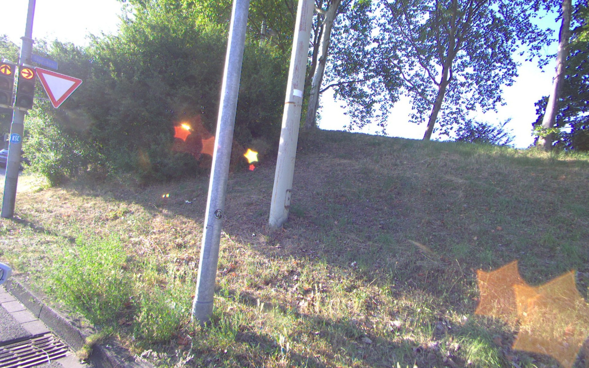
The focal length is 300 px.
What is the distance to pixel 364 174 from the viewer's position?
28.7 ft

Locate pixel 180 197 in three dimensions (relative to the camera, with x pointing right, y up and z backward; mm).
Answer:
(-2865, -121, -7550)

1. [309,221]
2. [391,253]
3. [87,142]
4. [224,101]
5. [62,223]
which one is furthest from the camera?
[87,142]

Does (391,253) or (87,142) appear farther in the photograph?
(87,142)

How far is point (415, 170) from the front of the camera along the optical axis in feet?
29.4

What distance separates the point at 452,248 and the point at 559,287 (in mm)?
1399

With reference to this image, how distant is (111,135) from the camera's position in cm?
875

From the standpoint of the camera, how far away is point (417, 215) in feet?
20.5

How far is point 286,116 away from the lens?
18.6ft

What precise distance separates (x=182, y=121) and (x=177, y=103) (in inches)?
21.1

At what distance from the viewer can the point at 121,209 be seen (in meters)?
7.06

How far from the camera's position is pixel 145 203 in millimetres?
7455

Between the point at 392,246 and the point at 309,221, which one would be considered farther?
the point at 309,221

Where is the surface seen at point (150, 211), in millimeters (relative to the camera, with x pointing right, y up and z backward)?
(-3339, -415, -6950)

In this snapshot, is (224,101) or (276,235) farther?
(276,235)

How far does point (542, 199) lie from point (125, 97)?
425 inches

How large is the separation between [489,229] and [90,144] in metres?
11.1

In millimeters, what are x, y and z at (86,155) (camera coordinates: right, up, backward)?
(-6827, 1147, -9886)

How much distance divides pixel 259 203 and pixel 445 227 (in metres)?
3.79

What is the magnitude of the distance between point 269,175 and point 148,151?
339cm

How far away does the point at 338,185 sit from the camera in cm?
802

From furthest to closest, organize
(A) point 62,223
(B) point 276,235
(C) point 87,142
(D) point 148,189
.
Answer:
(C) point 87,142
(D) point 148,189
(A) point 62,223
(B) point 276,235

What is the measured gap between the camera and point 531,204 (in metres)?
6.58
